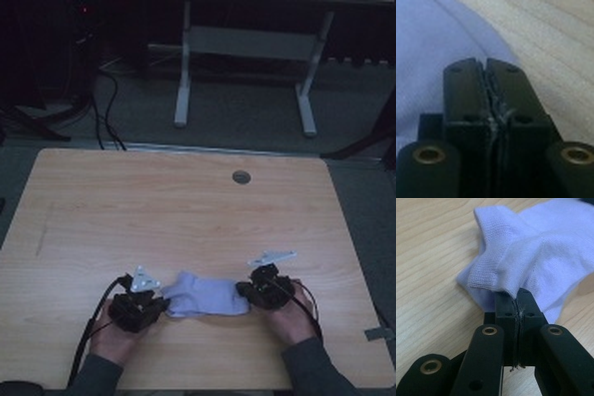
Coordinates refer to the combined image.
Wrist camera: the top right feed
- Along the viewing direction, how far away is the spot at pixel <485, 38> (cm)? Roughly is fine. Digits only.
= 12
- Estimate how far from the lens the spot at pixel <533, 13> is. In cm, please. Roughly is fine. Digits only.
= 13
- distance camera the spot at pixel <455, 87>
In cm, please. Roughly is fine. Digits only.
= 9
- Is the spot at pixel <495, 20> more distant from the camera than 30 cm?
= No
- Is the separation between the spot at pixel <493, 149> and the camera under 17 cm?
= Yes
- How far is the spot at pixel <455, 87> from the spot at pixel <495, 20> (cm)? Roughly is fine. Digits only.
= 5
